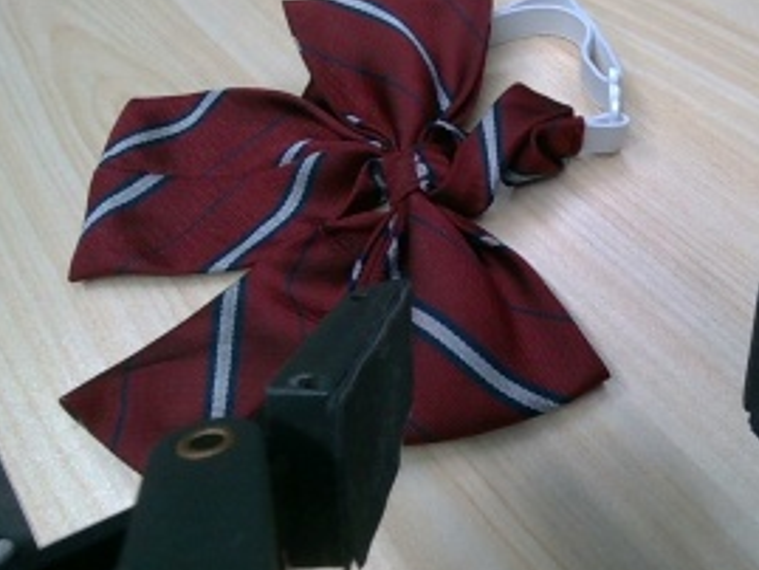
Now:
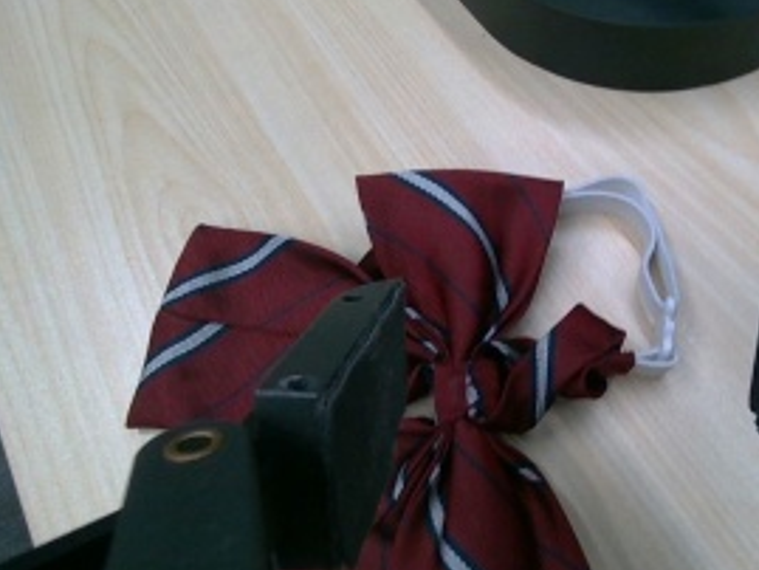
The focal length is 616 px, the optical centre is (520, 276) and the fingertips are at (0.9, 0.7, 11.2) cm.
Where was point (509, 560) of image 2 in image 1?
[479, 313]
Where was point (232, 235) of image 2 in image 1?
[168, 101]
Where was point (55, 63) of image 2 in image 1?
out of view
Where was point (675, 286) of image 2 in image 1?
[616, 64]
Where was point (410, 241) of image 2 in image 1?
[346, 56]
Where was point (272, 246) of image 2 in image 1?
[211, 99]
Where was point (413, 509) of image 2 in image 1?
[374, 284]
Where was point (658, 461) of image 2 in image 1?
[627, 225]
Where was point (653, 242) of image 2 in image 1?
[590, 35]
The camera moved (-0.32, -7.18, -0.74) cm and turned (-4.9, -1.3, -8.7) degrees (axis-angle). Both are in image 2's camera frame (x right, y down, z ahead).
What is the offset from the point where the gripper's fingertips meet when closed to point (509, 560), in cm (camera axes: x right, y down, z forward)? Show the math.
Same point in image 1: (479, 313)
Lens distortion: small
Corrected for the turn = (479, 313) rotated by (4.9, 1.3, 8.7) degrees = (492, 255)
Shift in y = 255 − 560 = -305 px
Pixels from centre = 255 − 276 = -21 px
Depth = (focal length × move down − pixels from centre × move ahead) ÷ shift = (616 × (-7.18) − (-21) × (-0.74)) ÷ (-305) = (-4422.88 − 15.54) ÷ (-305) = -4438.42 ÷ (-305) = 14.6 cm
Right of the camera = (x − centre x) × depth ÷ focal length = (509 − 520) × 14.6 ÷ 616 = -0.3 cm
Down from the camera = (y − centre y) × depth ÷ focal length = (560 − 276) × 14.6 ÷ 616 = 6.7 cm
Offset = (right, down, depth) − fingertips = (-0.3, 6.7, 14.6) − (0.9, 0.7, 11.2) = (-1.2, 6.0, 3.4) cm
Between the fingers? no
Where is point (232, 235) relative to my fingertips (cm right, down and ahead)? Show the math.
Same point in image 1: (168, 101)
Lens distortion: small
Corrected for the turn = (168, 101) rotated by (4.9, 1.3, 8.7) degrees = (210, -7)
Shift in y = -7 − 235 = -242 px
Pixels from centre = -7 − 276 = -283 px
Depth = (focal length × move down − pixels from centre × move ahead) ÷ shift = (616 × (-7.18) − (-283) × (-0.74)) ÷ (-242) = (-4422.88 − 209.42) ÷ (-242) = -4632.3 ÷ (-242) = 19.1 cm
Right of the camera = (x − centre x) × depth ÷ focal length = (232 − 520) × 19.1 ÷ 616 = -8.9 cm
Down from the camera = (y − centre y) × depth ÷ focal length = (235 − 276) × 19.1 ÷ 616 = -1.3 cm
Offset = (right, down, depth) − fingertips = (-8.9, -1.3, 19.1) − (0.9, 0.7, 11.2) = (-9.8, -2.0, 7.9) cm
Between the fingers? no
